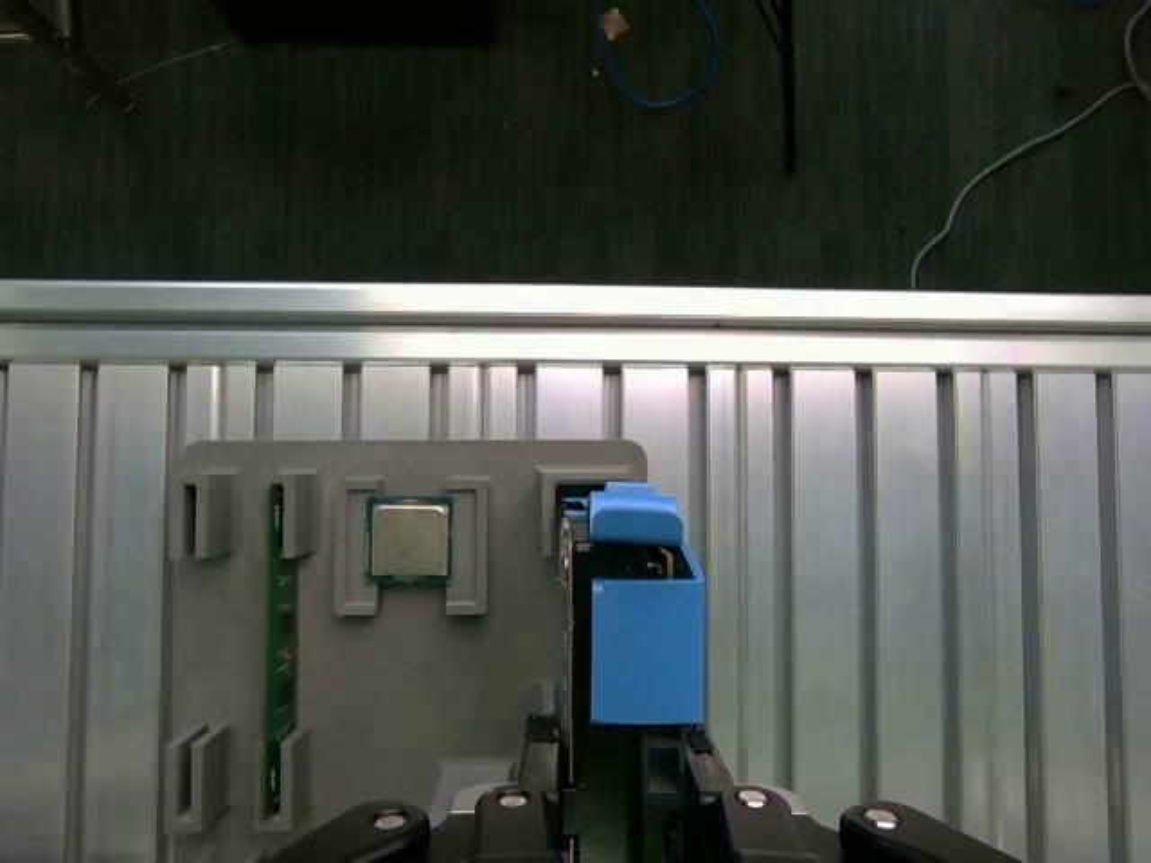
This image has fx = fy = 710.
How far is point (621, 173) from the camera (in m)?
1.165
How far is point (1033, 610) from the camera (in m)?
0.334
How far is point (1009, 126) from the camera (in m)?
1.213
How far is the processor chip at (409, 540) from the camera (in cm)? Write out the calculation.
Real size ≈ 3.7 cm
Edges: (409, 497), (409, 583)
Size in the image = 583 - 497 = 86 px
Distance = focal length × real size / size in the image = 710 × 3.7 / 86 = 30.5 cm
